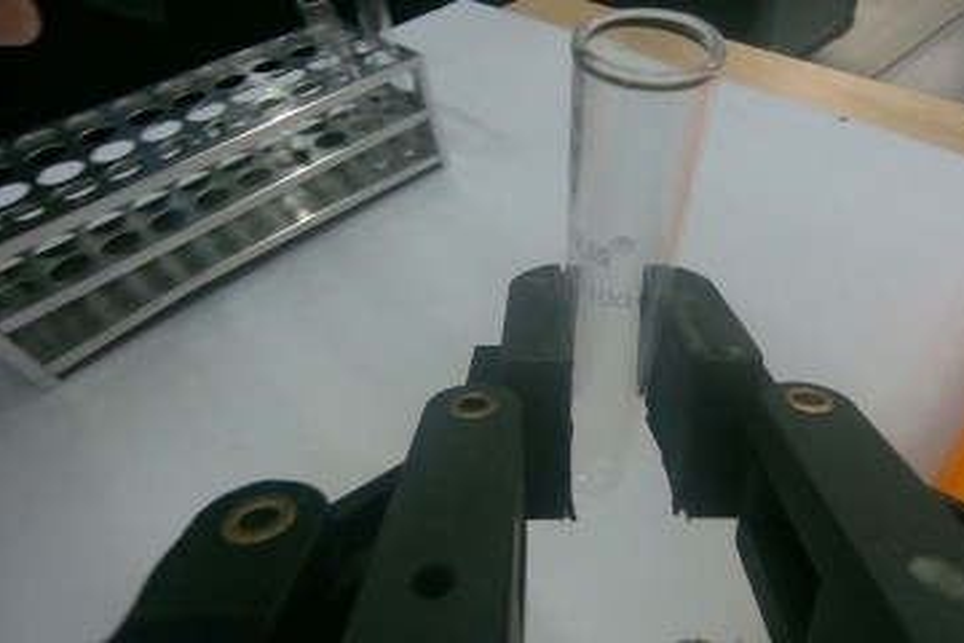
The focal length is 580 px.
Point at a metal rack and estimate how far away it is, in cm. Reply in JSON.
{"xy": [97, 196], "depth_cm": 25.6}
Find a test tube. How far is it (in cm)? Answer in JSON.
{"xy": [649, 52], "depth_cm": 6.8}
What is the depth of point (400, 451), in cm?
23.9
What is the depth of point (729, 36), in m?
1.477
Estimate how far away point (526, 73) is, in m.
0.459
